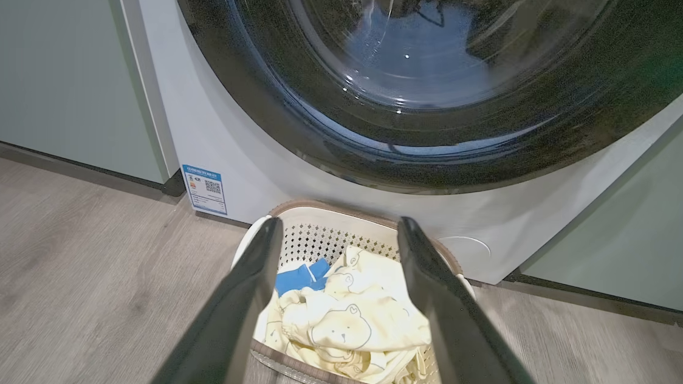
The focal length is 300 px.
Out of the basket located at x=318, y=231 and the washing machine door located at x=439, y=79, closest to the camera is the washing machine door.
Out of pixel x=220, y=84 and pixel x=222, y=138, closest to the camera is pixel x=220, y=84.
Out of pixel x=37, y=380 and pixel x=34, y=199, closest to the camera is pixel x=37, y=380.
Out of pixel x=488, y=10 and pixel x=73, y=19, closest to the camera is pixel x=488, y=10.
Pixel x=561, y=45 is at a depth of 26.1 cm.
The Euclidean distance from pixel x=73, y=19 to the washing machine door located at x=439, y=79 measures 44.6 cm.
